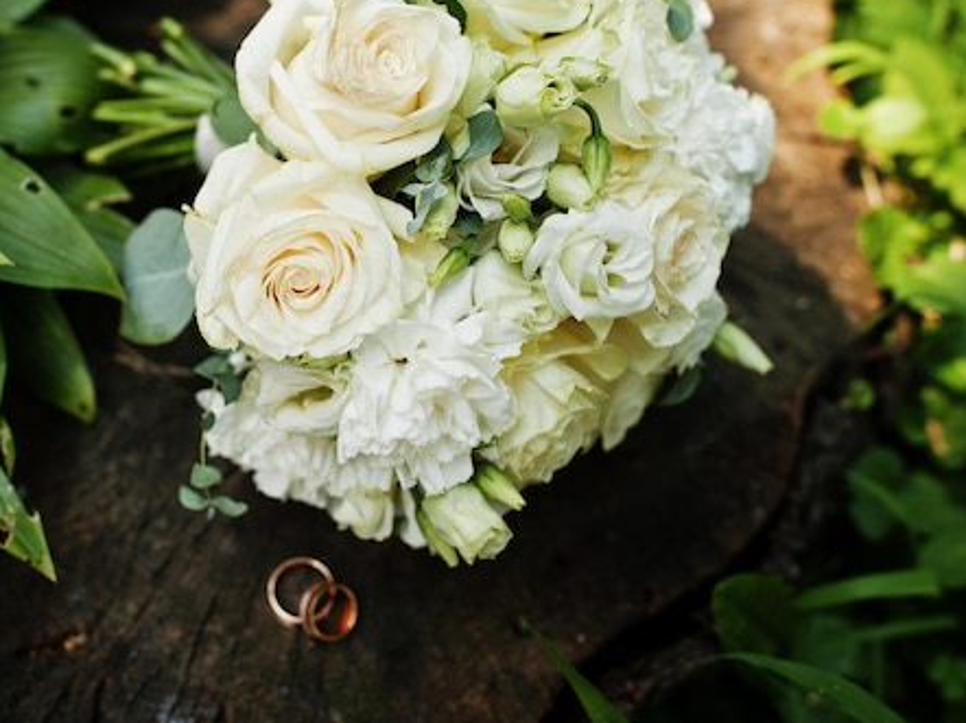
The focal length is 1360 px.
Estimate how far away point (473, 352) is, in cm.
39.3
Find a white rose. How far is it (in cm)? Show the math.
Pixel: (298, 256)
Opposite edges: (184, 228), (425, 285)
Apparent size = sqrt((425 - 184)**2 + (285 - 228)**2) = 248 px
Physical size ~ 7.0 cm
Distance from the camera = focal length * physical size / apparent size = 1360 * 7.0 / 248 = 38.4 cm
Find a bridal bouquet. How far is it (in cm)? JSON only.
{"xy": [466, 210], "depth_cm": 41.7}
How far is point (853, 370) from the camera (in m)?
0.59
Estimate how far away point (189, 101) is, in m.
0.53
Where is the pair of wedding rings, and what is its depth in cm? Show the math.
Pixel: (313, 599)
Opposite edges: (274, 571), (352, 627)
Apparent size = sqrt((352 - 274)**2 + (627 - 571)**2) = 96 px
Physical size ~ 3.3 cm
Distance from the camera = focal length * physical size / apparent size = 1360 * 3.3 / 96 = 46.8 cm
